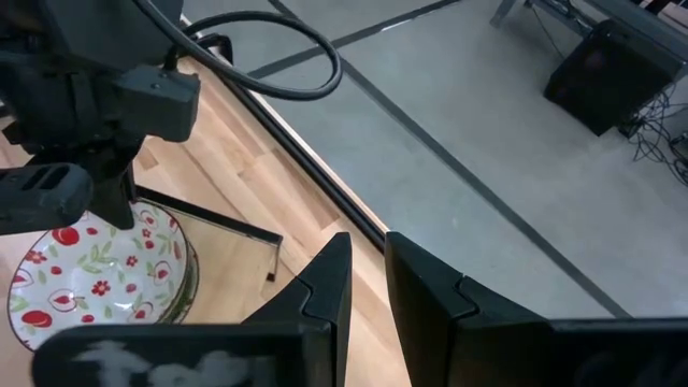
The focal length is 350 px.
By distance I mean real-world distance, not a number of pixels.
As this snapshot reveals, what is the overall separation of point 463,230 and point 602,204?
93.3 cm

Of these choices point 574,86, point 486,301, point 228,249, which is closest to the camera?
point 486,301

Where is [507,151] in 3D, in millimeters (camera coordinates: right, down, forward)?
(960, -243, 2042)

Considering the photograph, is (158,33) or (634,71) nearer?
(158,33)

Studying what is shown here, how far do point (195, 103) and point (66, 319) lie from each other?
0.195 metres

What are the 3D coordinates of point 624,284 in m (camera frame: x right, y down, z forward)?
(1.375, 0.448, 1.702)

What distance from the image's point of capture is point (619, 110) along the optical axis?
83.73 inches

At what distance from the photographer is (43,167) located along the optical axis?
194 millimetres

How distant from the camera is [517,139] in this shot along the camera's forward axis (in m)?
2.116

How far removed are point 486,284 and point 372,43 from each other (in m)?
1.653

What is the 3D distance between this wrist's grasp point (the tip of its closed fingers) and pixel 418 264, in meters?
0.029

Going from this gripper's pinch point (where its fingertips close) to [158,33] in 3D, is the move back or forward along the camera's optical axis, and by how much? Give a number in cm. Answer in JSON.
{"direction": "forward", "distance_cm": 8.0}

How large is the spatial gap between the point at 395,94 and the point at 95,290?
200.7 cm

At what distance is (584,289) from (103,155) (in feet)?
6.473

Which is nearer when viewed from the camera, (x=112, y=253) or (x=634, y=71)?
(x=112, y=253)

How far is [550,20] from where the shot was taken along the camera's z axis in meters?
2.847

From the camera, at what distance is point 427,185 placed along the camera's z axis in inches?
70.43

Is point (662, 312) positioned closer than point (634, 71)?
Yes

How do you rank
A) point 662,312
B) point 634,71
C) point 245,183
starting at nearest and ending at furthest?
point 245,183, point 662,312, point 634,71

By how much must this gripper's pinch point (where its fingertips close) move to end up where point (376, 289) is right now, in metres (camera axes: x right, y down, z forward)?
(0.041, 0.129, 0.427)

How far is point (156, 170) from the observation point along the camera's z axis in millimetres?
556

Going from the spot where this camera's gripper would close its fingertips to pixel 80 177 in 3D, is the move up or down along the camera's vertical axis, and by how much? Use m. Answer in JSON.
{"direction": "up", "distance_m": 0.027}

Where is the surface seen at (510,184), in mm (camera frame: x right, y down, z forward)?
(907, -46, 1905)

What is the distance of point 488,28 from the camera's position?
2.709 m

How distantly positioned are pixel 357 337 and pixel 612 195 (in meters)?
2.178

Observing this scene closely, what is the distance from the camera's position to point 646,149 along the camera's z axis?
2.306 m

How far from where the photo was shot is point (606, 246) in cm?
180.7
